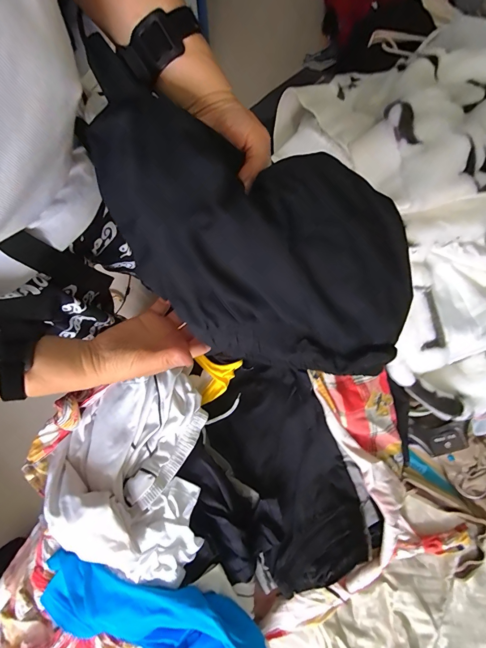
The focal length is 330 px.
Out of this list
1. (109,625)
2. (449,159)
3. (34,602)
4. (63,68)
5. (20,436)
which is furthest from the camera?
(20,436)

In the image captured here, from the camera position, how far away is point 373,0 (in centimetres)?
132.1

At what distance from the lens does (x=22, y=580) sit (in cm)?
62.7

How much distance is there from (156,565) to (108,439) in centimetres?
20.6

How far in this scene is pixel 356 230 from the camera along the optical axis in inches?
9.83

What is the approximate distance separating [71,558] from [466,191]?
0.842 m

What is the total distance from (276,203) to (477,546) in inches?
31.71

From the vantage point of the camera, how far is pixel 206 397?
63.1 cm

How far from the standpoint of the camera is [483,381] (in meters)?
0.588

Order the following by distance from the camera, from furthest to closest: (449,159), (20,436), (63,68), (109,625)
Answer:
(20,436)
(109,625)
(449,159)
(63,68)

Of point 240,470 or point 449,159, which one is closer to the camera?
point 449,159

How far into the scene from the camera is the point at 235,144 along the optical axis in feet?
0.978

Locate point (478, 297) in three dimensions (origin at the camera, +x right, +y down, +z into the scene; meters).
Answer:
(0.387, -0.043, 0.543)

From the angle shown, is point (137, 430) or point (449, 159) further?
point (137, 430)

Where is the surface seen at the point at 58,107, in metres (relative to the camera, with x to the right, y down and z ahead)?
(-0.132, -0.156, 0.237)

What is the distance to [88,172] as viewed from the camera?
0.376m

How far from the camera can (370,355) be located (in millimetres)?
263

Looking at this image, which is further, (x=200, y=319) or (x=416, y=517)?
(x=416, y=517)

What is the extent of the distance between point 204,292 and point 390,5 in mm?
1664

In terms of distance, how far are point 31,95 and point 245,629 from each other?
711 mm

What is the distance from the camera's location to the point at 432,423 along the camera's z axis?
664 mm

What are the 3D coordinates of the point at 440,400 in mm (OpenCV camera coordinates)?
(350, 135, 586)

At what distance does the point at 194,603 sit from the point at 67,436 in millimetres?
340
